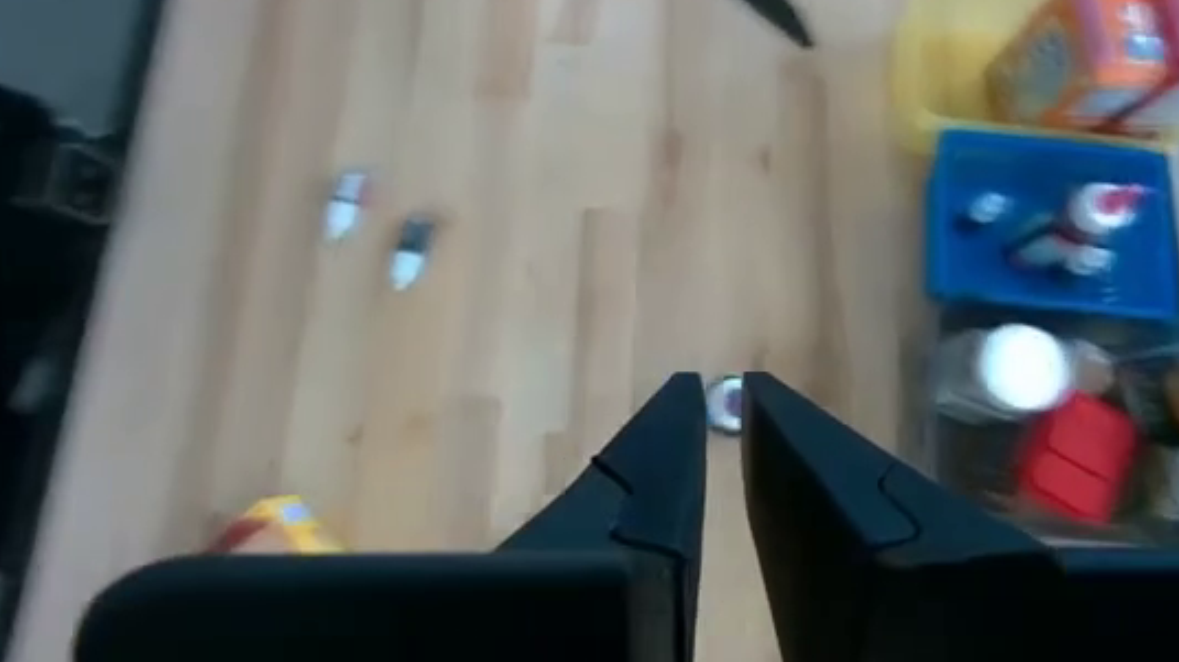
width of the white cap at pixel [1019, 366] in scene: 0.05 metres
the white cap at pixel [1019, 366] range from camera: 0.37 metres
